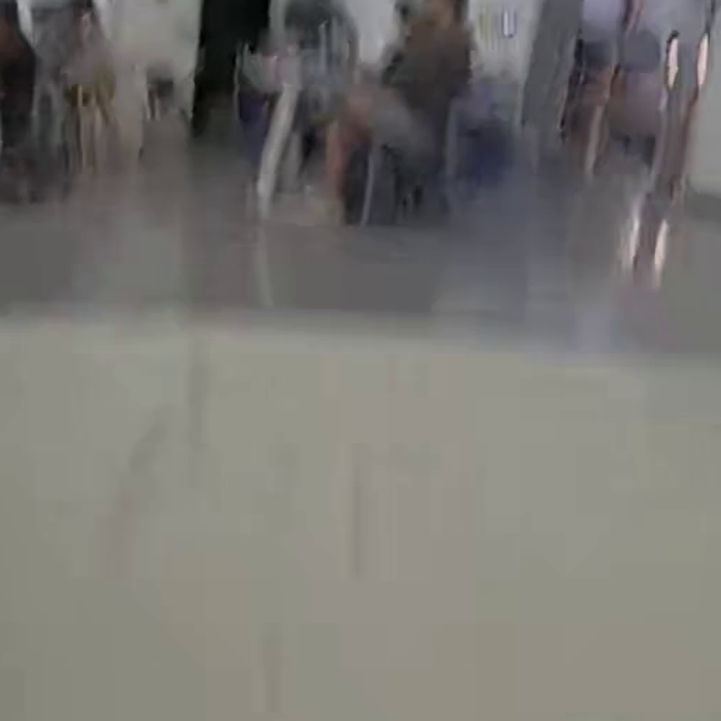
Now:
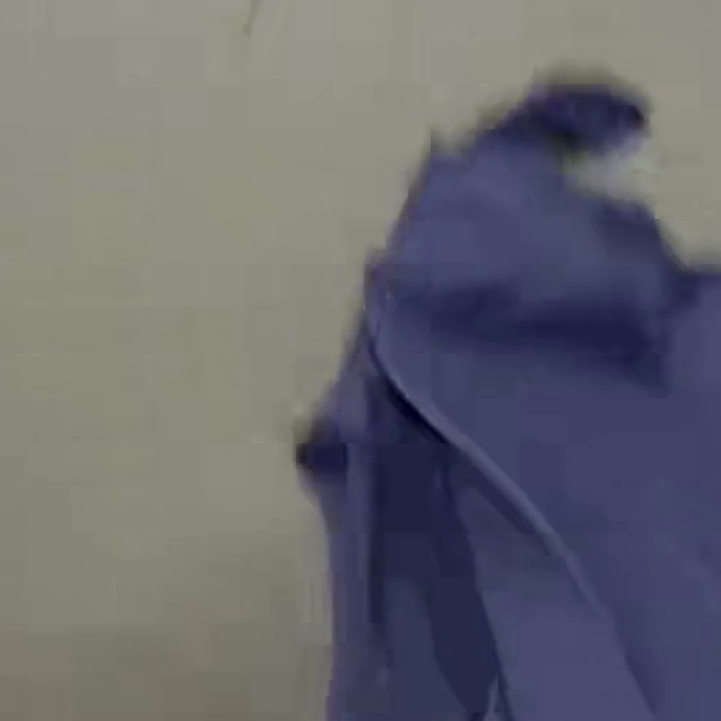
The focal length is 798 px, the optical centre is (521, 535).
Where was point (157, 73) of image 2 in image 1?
[14, 656]
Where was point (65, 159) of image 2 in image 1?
out of view
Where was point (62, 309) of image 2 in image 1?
out of view
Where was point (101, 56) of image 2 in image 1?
out of view
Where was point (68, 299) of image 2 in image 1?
out of view
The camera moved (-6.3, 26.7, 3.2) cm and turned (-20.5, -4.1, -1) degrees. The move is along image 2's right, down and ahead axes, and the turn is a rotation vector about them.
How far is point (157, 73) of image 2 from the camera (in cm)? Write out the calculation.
Same point in image 1: (14, 656)
Lens distortion: too large to triangulate
Estimated depth ≈ 54.3 cm
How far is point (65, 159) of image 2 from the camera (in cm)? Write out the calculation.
Same point in image 1: out of view, so can't triangulate
Estimated depth ≈ 45.4 cm
